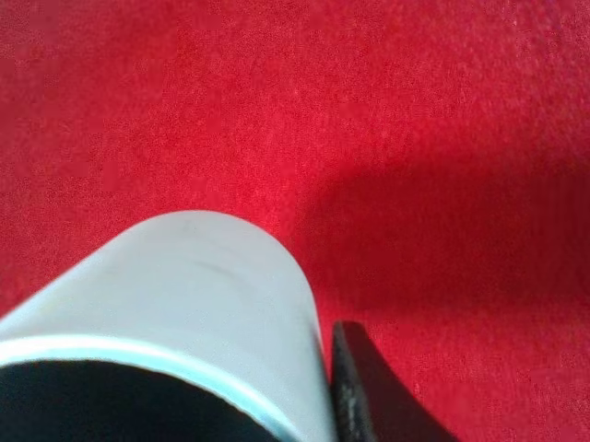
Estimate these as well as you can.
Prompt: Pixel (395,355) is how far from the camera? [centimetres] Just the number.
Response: 23.2

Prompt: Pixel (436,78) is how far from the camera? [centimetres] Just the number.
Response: 21.5

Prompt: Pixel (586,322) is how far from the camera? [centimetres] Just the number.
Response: 21.9

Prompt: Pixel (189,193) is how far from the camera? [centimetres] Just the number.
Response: 23.8

